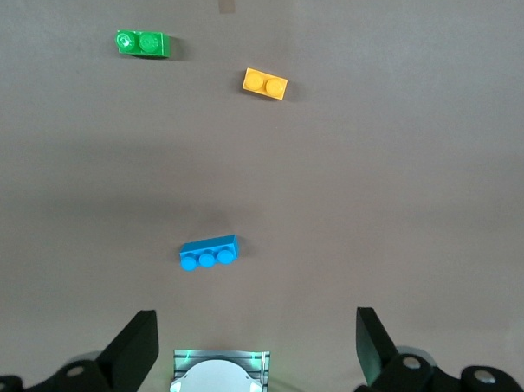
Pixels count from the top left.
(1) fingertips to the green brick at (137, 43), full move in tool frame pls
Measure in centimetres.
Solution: Left 19.0 cm, then up 23.7 cm, then forward 32.3 cm.
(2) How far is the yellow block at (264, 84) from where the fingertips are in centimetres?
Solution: Around 40.3 cm.
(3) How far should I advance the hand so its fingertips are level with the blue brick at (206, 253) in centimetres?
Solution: Around 41.0 cm.
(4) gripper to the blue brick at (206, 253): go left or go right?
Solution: Left.
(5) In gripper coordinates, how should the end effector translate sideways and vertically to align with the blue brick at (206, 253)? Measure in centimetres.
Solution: Left 11.7 cm, then down 8.7 cm.
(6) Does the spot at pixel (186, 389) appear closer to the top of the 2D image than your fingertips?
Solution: No.
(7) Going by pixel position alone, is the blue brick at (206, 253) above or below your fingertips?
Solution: Above.
